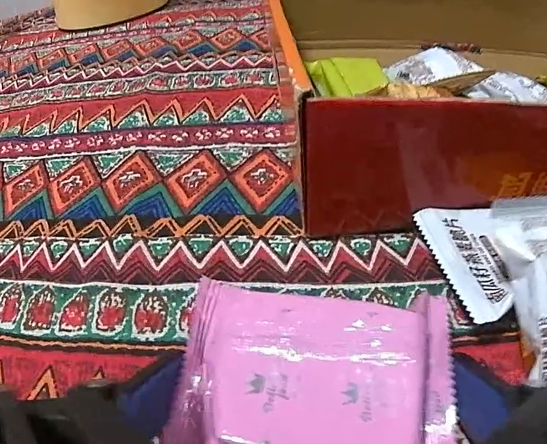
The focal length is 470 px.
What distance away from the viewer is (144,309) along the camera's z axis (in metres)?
0.180

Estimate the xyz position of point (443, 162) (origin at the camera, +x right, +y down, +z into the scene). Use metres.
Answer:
(0.068, -0.024, 0.177)

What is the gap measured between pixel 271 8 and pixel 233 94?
83 mm

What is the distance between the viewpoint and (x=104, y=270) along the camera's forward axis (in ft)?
0.638

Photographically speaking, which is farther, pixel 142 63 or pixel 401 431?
pixel 142 63

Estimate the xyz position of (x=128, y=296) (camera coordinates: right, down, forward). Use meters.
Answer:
(-0.060, 0.030, 0.184)

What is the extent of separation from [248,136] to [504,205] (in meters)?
0.157

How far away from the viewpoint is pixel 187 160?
254 mm

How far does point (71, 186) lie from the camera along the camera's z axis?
243 millimetres

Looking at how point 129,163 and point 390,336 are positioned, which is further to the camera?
point 129,163

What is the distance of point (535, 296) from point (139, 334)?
14.5cm

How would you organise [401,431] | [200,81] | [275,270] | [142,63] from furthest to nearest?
1. [142,63]
2. [200,81]
3. [275,270]
4. [401,431]

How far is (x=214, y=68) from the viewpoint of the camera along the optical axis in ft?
1.138

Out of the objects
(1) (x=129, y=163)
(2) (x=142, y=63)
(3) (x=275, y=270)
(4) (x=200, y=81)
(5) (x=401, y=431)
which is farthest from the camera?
(2) (x=142, y=63)

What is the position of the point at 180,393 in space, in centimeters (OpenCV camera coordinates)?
(-3.0, 5.3, 13.7)

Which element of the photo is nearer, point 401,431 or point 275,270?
point 401,431

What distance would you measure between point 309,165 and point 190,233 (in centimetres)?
6.7

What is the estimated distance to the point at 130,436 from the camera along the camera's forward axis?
7.6cm

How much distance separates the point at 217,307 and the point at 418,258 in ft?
0.294

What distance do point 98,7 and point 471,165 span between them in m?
0.438

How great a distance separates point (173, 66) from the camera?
35.4 centimetres

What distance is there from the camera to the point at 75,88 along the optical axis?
0.342 meters

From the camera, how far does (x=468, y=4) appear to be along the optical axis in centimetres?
34.1
